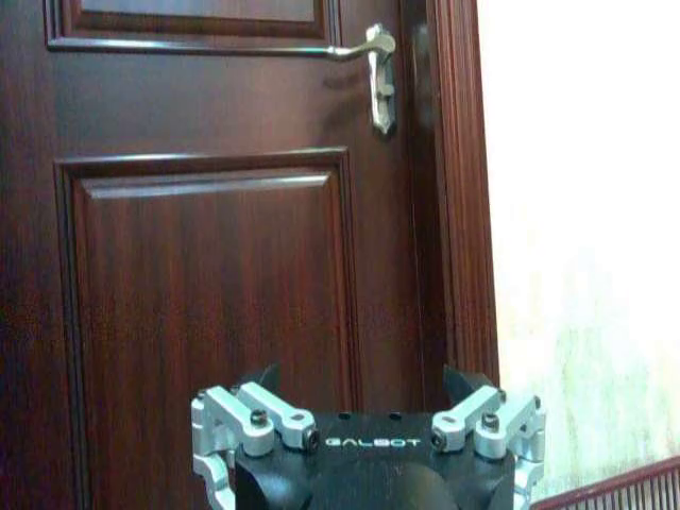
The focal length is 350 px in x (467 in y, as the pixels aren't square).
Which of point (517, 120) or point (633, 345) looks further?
point (633, 345)

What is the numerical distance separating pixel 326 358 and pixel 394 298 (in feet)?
0.466

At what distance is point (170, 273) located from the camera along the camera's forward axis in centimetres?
52.3

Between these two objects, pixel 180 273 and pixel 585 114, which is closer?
pixel 180 273

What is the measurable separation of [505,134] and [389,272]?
0.252 m

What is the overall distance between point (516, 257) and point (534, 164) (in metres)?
0.122

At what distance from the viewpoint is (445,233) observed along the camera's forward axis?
1.721 feet

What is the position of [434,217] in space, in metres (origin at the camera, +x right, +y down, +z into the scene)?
(0.138, -0.051, 0.547)

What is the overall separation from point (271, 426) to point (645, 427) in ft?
2.476

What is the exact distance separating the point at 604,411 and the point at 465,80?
0.481 m

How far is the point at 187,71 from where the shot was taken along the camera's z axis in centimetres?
53.4

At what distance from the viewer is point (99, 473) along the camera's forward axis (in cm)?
49.7

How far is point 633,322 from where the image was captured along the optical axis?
611mm

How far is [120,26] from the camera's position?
513 mm

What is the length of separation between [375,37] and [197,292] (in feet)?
1.368

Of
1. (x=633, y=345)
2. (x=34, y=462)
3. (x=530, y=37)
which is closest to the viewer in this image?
(x=34, y=462)

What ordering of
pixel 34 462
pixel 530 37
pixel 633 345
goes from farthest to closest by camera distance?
pixel 633 345
pixel 530 37
pixel 34 462

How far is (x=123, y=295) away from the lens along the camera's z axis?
0.507 meters

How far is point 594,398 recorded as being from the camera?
58.3 centimetres

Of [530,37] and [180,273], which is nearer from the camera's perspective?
[180,273]

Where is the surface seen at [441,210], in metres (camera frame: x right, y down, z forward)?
(0.145, -0.056, 0.527)

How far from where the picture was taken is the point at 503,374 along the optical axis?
540 millimetres

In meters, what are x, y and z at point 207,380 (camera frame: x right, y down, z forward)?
(-0.217, 0.141, 0.533)
